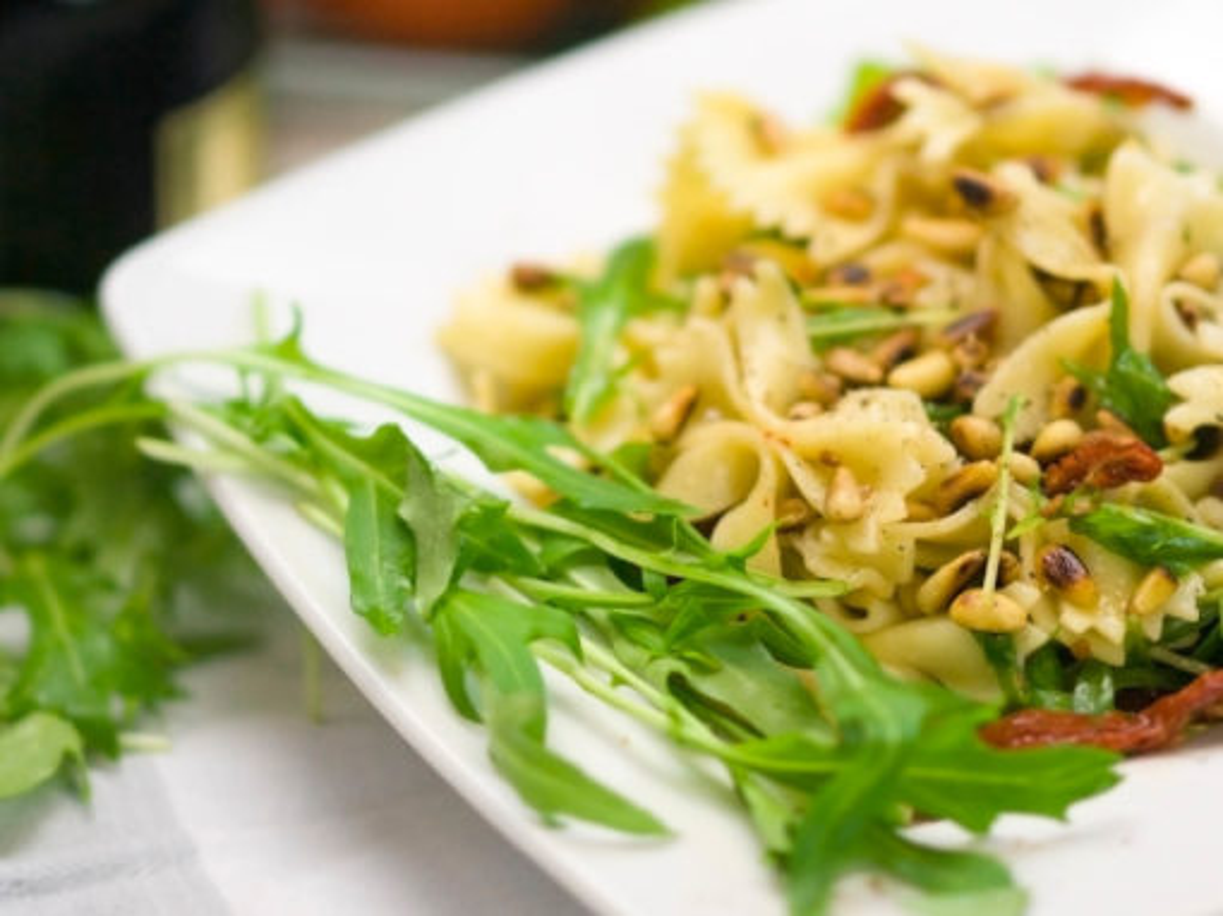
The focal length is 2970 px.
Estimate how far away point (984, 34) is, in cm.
62.4
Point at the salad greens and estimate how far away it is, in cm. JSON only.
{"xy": [1128, 377], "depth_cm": 45.3}
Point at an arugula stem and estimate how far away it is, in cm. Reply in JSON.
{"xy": [1001, 497], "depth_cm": 43.3}
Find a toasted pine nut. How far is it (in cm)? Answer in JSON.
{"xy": [943, 233], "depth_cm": 50.0}
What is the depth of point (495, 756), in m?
0.401
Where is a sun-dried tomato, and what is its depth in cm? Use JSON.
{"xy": [1104, 463], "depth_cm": 43.5}
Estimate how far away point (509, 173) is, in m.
0.578
